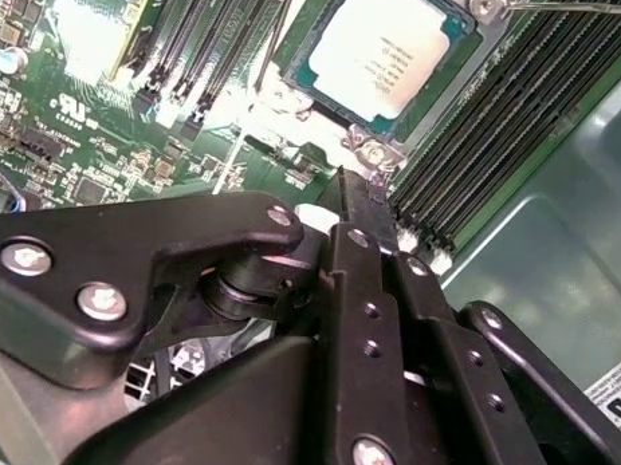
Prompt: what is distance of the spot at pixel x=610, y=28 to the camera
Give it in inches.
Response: approximately 8 inches

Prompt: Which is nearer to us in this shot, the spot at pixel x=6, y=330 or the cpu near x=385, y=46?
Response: the spot at pixel x=6, y=330

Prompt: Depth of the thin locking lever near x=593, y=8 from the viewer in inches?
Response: approximately 8 inches

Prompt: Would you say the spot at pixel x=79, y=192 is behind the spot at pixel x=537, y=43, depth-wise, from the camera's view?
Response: yes

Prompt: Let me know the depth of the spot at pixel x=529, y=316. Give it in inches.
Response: approximately 8 inches

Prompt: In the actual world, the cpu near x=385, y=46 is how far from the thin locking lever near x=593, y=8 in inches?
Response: approximately 3 inches

